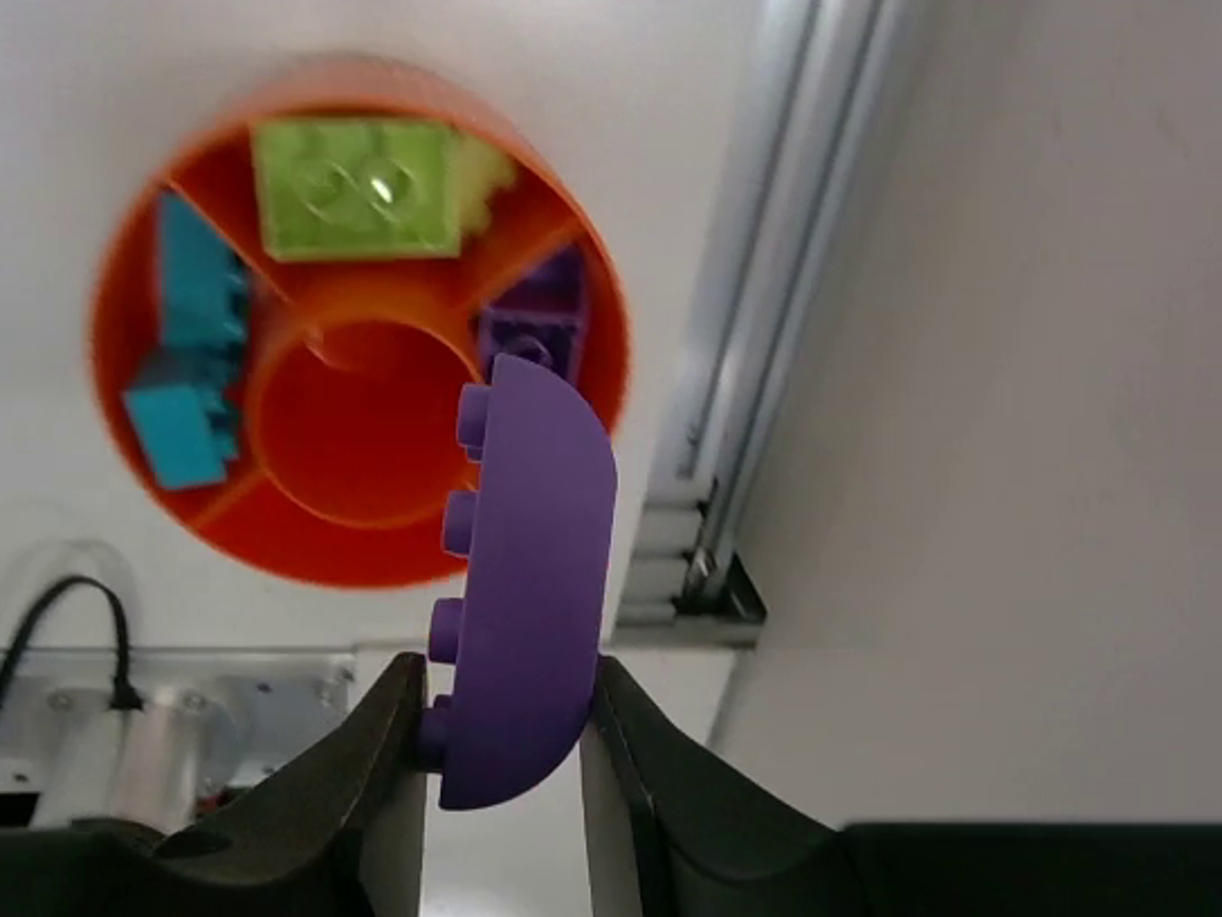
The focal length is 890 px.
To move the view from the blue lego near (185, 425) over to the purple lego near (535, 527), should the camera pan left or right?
right
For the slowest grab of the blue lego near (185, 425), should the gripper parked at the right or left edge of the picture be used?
right
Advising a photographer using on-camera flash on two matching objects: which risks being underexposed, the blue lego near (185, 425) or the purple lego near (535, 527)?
the blue lego
